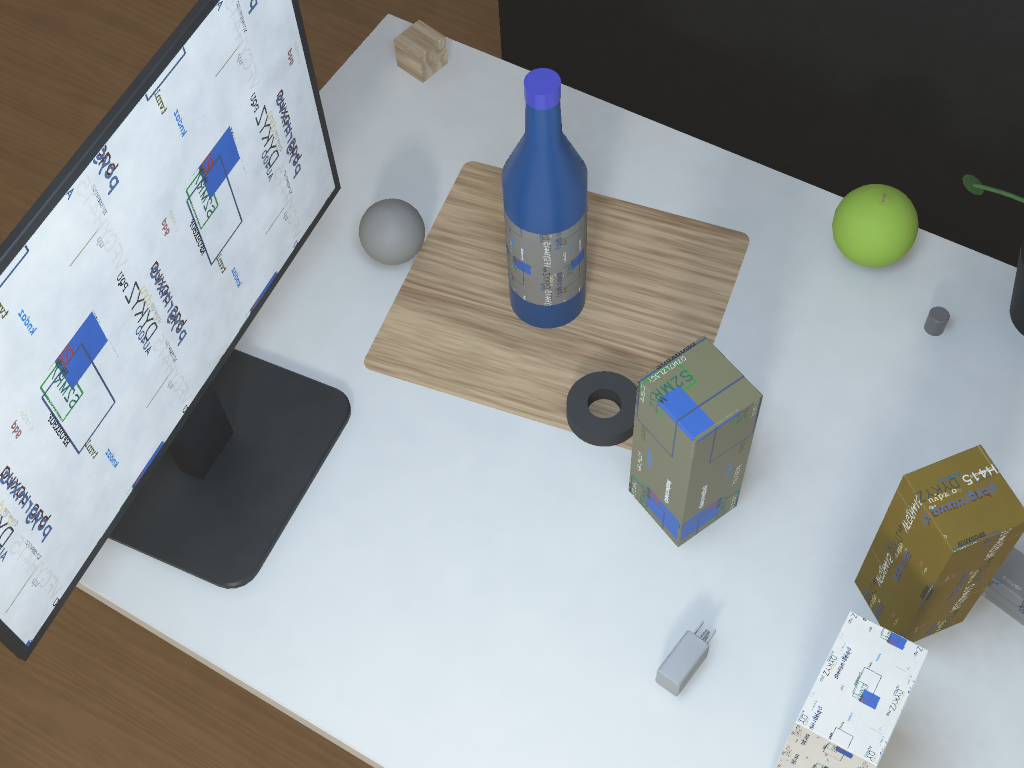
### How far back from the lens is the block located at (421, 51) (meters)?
Around 1.46m.

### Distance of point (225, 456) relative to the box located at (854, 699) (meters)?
Around 0.61m.

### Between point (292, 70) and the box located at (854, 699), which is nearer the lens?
The box located at (854, 699).

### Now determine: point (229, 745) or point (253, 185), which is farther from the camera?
Point (229, 745).

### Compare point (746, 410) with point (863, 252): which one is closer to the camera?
Point (746, 410).

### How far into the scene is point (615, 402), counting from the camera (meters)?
Around 1.26m.

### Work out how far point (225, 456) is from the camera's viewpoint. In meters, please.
Around 1.23m.

